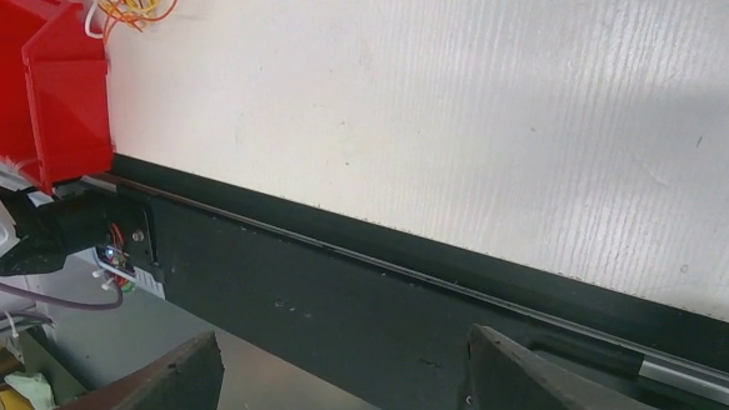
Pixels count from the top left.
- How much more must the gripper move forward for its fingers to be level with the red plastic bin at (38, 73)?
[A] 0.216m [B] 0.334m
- [B] 0.334m
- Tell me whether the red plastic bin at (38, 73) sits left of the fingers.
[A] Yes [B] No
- [A] Yes
